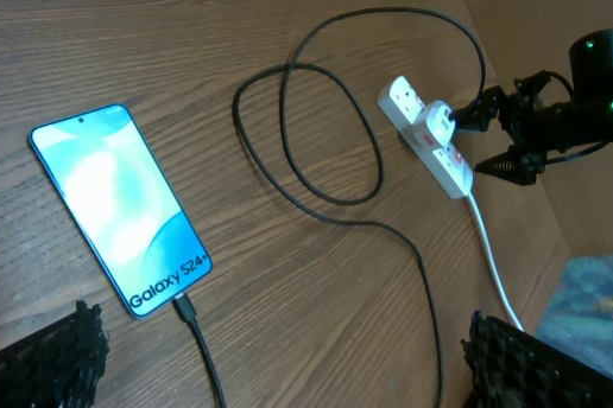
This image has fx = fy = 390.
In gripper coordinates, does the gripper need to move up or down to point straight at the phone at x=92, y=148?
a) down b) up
a) down
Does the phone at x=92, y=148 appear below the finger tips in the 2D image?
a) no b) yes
a) no
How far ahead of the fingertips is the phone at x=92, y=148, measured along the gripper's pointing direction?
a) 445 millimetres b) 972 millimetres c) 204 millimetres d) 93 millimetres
c) 204 millimetres
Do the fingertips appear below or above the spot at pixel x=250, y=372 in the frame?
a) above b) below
a) above
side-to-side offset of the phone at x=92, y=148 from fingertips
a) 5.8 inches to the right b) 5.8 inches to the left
b) 5.8 inches to the left
